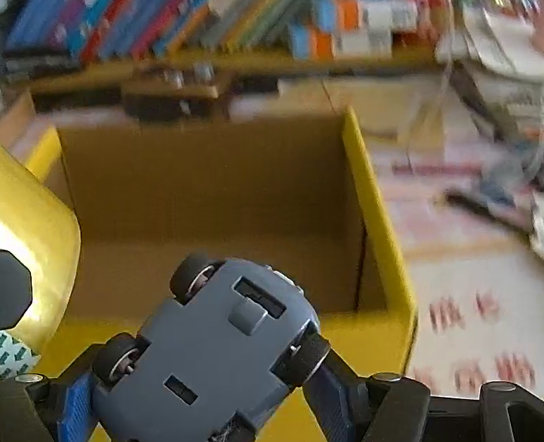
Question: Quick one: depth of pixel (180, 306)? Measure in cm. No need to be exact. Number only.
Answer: 12

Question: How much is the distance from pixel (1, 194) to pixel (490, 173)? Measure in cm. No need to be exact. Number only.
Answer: 50

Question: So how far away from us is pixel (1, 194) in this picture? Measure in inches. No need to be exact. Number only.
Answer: 5

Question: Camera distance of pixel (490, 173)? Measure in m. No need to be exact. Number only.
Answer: 0.51

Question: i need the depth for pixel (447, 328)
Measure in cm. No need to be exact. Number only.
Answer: 36

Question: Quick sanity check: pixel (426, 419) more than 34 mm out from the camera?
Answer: Yep.

